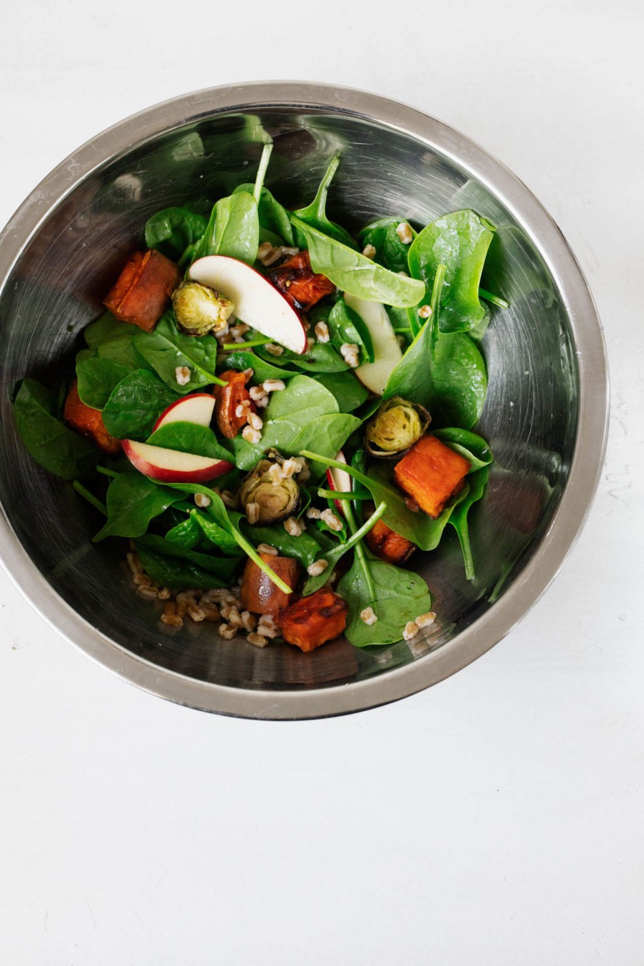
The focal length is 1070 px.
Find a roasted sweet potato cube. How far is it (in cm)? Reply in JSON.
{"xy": [143, 289], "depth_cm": 51.4}
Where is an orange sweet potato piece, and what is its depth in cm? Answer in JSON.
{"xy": [431, 473], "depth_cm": 50.9}
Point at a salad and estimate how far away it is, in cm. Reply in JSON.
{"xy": [280, 414], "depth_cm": 52.5}
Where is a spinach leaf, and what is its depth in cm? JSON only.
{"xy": [395, 504], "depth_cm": 51.0}
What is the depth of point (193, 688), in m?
0.46
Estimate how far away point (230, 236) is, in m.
0.51
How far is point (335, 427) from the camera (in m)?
0.51
